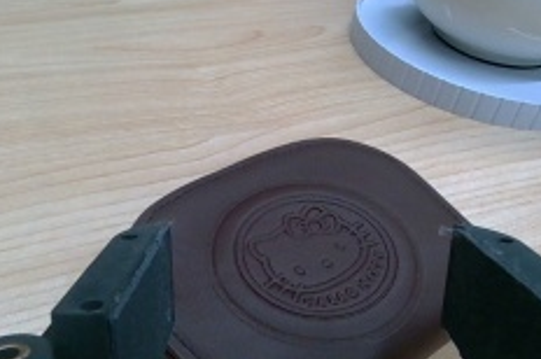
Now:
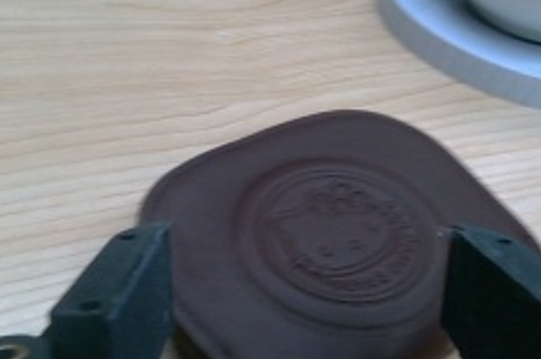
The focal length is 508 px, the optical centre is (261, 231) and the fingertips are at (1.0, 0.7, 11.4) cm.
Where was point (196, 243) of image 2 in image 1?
[180, 267]
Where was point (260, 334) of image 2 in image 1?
[239, 350]
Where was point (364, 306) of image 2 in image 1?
[336, 320]
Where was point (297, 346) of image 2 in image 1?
out of view
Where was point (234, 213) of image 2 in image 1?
[214, 238]
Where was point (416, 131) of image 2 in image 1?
[385, 155]
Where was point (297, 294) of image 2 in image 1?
[273, 312]
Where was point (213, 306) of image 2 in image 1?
[195, 326]
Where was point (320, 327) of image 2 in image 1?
[295, 341]
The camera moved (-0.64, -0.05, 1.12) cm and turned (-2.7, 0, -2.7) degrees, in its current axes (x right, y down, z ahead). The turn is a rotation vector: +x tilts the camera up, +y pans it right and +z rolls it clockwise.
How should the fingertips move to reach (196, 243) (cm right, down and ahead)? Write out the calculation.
In image 1: (180, 267)
Lens distortion: small
Without the rotation = (180, 267) rotated by (2.7, 0, 2.7) degrees = (179, 239)
Disparity in x = 179 − 196 = -17 px
Pixels from centre = 179 − 261 = -82 px
Depth = (focal length × move right − pixels from centre × move ahead) ÷ disparity = (508 × (-0.64) − (-82) × 1.12) ÷ (-17) = (-325.12 − (-91.84)) ÷ (-17) = -233.28 ÷ (-17) = 13.7 cm
Right of the camera = (x − centre x) × depth ÷ focal length = (196 − 261) × 13.7 ÷ 508 = -1.8 cm
Down from the camera = (y − centre y) × depth ÷ focal length = (243 − 231) × 13.7 ÷ 508 = 0.3 cm
From the fingertips = (right, down, depth) − fingertips = (-1.8, 0.3, 13.7) − (1.0, 0.7, 11.4) = (-2.8, -0.4, 2.3) cm
If I closed now, would that point be between the fingertips? no
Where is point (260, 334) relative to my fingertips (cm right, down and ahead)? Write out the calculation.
In image 1: (239, 350)
Lens distortion: small
Without the rotation = (239, 350) rotated by (2.7, 0, 2.7) degrees = (234, 324)
Disparity in x = 234 − 260 = -26 px
Pixels from centre = 234 − 261 = -27 px
Depth = (focal length × move right − pixels from centre × move ahead) ÷ disparity = (508 × (-0.64) − (-27) × 1.12) ÷ (-26) = (-325.12 − (-30.24)) ÷ (-26) = -294.88 ÷ (-26) = 11.3 cm
Right of the camera = (x − centre x) × depth ÷ focal length = (260 − 261) × 11.3 ÷ 508 = 0.0 cm
Down from the camera = (y − centre y) × depth ÷ focal length = (334 − 231) × 11.3 ÷ 508 = 2.3 cm
From the fingertips = (right, down, depth) − fingertips = (0.0, 2.3, 11.3) − (1.0, 0.7, 11.4) = (-1.0, 1.6, -0.1) cm
If I closed now, would that point be between the fingertips? maybe
